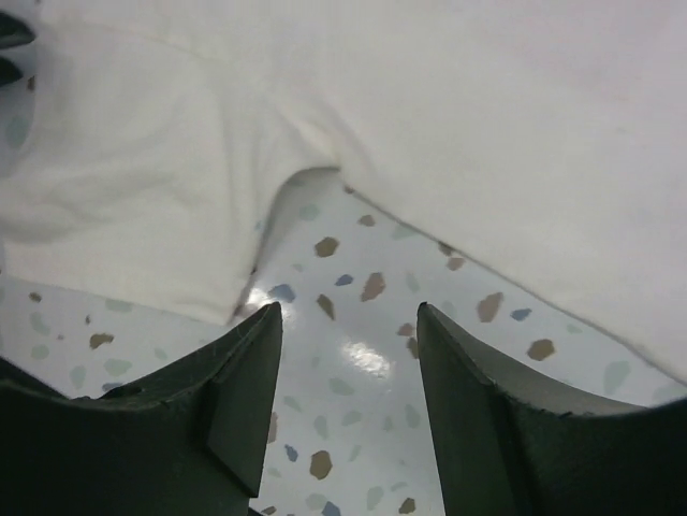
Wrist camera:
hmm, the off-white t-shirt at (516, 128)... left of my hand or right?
Right.
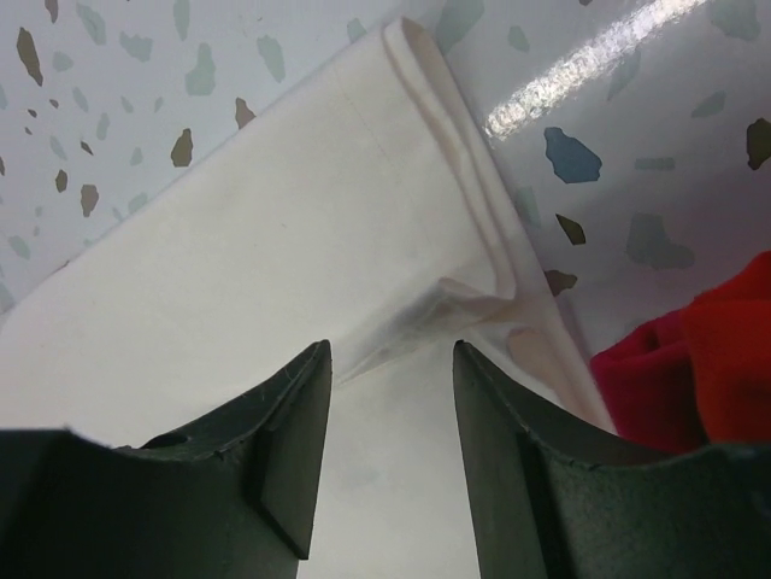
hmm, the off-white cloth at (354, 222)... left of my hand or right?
Left.
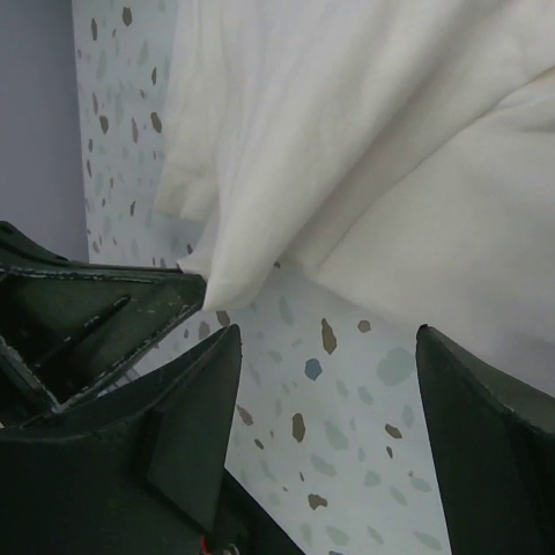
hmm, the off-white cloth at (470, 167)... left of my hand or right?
Right.
